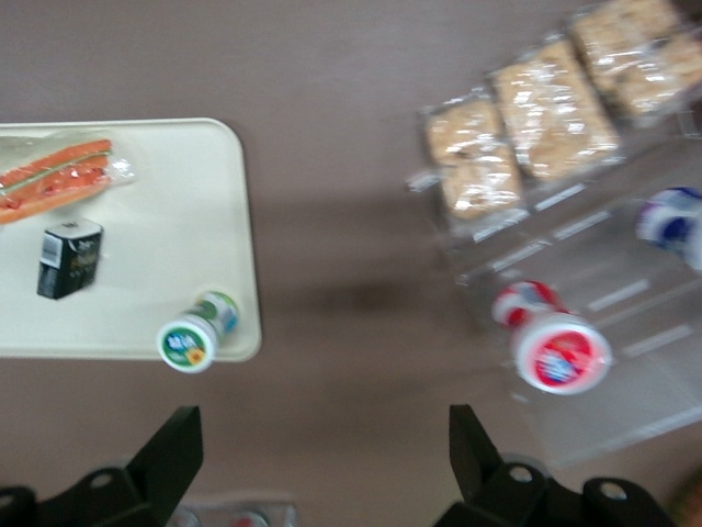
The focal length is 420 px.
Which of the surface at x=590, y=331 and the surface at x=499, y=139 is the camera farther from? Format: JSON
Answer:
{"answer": "surface at x=499, y=139"}
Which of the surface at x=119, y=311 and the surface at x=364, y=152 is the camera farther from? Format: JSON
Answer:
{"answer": "surface at x=119, y=311"}
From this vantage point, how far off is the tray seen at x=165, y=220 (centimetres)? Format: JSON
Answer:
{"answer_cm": 45.2}
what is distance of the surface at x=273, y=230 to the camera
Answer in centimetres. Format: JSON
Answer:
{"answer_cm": 44.9}
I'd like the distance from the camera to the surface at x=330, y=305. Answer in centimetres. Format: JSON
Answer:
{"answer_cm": 47.1}
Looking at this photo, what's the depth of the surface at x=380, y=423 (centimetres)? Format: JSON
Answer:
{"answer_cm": 51.6}
